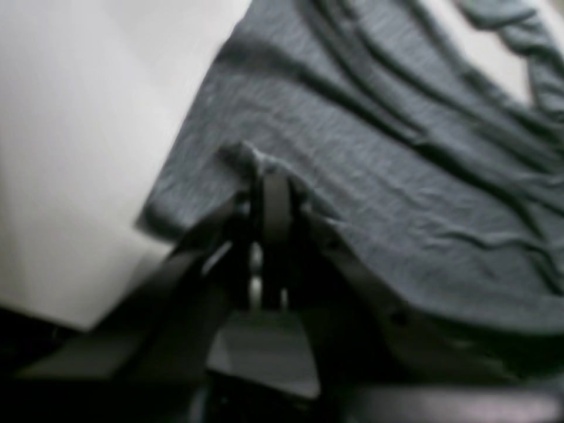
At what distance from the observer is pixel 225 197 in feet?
0.85

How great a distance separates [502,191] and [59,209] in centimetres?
47.4

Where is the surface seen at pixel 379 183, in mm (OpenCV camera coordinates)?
(99, -29, 335)

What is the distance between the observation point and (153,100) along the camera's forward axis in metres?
0.25

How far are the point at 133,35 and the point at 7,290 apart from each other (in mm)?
206

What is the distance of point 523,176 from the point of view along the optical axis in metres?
0.43

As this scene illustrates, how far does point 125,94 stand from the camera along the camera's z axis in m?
0.24

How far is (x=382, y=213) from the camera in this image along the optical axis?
332mm

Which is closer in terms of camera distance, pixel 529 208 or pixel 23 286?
pixel 23 286

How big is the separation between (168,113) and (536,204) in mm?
474

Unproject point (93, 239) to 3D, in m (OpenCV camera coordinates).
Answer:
(-0.133, 0.020, 0.217)

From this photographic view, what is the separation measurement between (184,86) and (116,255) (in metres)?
0.14

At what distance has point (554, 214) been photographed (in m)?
0.46

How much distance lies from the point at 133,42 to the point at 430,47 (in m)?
0.33

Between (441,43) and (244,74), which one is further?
(441,43)

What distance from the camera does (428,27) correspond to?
387 millimetres

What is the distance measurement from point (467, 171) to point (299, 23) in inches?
10.07

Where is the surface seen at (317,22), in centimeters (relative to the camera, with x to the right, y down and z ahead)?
(3.5, -18.8, 32.1)

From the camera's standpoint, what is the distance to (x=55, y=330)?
7.87 inches

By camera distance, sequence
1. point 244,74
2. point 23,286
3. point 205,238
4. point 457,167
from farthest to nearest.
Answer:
point 457,167, point 244,74, point 23,286, point 205,238

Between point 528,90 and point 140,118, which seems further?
point 528,90

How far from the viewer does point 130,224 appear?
0.748 ft

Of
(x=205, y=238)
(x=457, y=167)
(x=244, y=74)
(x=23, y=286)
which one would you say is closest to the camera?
(x=205, y=238)
